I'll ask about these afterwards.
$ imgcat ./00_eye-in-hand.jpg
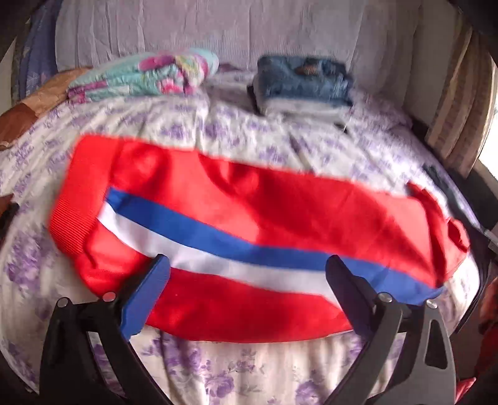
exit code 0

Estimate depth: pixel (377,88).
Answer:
66.7 centimetres
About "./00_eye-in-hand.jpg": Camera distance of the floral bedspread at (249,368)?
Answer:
8.7 centimetres
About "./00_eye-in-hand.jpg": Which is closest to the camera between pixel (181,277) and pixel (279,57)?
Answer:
pixel (181,277)
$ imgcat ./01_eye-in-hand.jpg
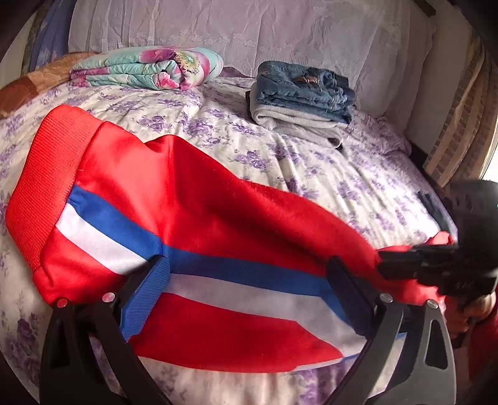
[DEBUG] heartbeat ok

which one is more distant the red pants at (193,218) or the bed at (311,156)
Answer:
the bed
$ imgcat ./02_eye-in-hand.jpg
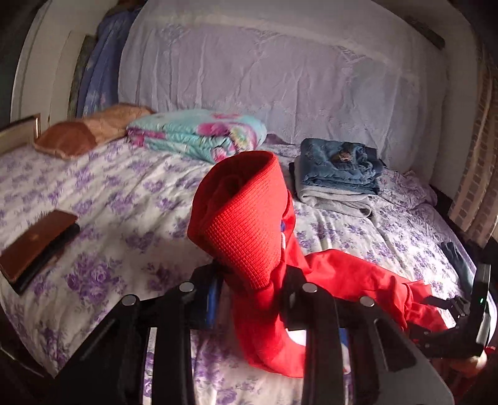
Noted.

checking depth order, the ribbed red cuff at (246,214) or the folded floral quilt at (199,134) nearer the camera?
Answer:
the ribbed red cuff
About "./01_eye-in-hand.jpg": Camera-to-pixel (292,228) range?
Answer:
13.2 centimetres
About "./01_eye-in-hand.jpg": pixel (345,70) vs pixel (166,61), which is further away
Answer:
pixel (345,70)
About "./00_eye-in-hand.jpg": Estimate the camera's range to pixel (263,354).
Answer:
9.4 centimetres
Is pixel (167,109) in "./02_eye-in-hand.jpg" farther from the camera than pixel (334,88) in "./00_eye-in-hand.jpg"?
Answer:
yep
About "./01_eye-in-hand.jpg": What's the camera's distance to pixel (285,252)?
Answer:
12.9 centimetres
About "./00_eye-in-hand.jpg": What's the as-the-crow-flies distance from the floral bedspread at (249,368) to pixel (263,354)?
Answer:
1.3 centimetres
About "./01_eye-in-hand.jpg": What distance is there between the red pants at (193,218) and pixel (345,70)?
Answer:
88.3 centimetres
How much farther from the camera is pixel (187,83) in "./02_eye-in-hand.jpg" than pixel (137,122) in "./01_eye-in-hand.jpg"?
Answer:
57.0 centimetres
